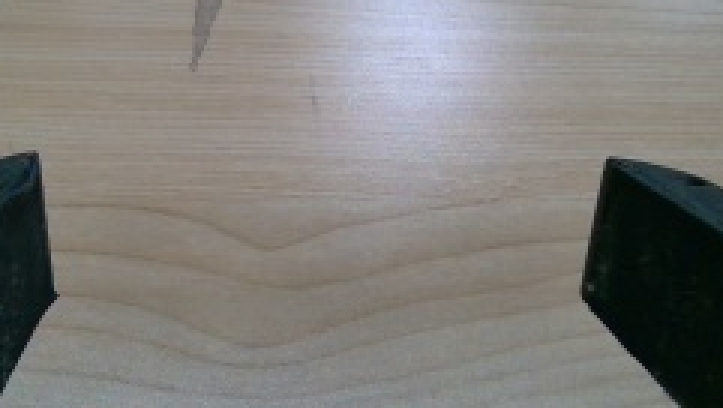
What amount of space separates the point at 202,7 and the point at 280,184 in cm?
8.4

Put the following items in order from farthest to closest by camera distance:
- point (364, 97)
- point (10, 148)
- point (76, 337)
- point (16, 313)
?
point (364, 97) → point (10, 148) → point (76, 337) → point (16, 313)

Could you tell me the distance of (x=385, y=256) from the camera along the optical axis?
0.15m

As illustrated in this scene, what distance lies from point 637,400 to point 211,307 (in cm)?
8.6

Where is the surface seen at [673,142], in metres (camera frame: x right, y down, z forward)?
(0.083, -0.017, 0.191)

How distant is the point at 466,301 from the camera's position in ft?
0.48

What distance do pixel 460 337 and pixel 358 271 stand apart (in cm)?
2.6

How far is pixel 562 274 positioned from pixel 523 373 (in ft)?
0.09

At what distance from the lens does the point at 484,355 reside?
139 mm

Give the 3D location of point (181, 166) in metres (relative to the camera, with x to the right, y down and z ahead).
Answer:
(-0.047, -0.010, 0.164)

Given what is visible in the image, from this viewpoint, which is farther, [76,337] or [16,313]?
[76,337]

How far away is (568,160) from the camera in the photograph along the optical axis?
0.18m

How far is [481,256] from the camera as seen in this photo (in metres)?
0.16

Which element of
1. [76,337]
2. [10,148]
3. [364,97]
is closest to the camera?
[76,337]

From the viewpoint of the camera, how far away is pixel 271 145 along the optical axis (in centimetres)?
17.2

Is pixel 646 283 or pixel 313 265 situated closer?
pixel 646 283

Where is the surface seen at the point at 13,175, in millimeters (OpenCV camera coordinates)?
(-48, -4, 84)

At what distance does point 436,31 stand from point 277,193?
0.09 metres

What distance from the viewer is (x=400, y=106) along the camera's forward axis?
0.19 metres

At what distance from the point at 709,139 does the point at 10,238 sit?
7.13 inches

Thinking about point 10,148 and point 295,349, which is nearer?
point 295,349

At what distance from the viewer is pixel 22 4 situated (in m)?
0.20

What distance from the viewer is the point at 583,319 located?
0.15m
